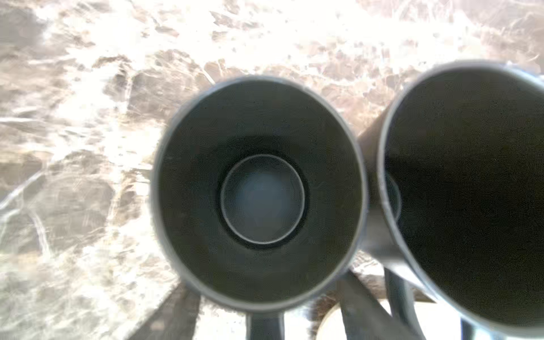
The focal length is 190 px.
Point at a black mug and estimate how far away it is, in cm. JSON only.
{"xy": [259, 202], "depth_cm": 14.7}
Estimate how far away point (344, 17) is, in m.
0.200
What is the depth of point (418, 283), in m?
0.063
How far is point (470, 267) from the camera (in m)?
0.090
